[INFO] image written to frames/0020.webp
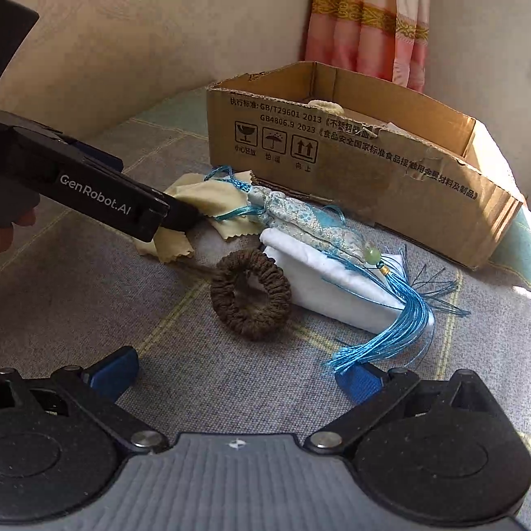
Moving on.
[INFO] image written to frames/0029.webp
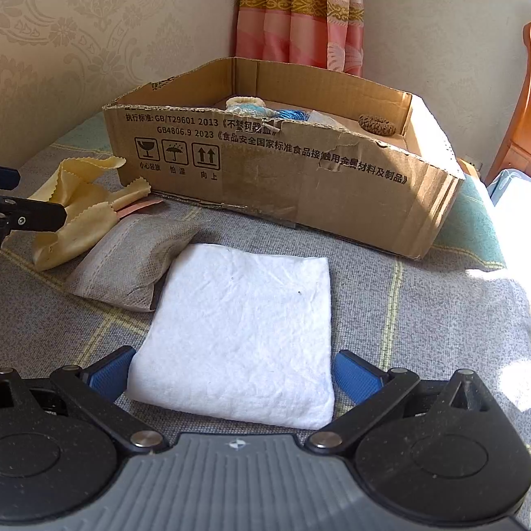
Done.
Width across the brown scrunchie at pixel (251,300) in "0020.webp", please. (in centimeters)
4.1 centimeters wide.
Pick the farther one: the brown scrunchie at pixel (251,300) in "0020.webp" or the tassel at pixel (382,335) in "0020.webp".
The brown scrunchie, by depth.
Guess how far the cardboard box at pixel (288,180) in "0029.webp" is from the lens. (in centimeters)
Approximately 18.3 centimeters.
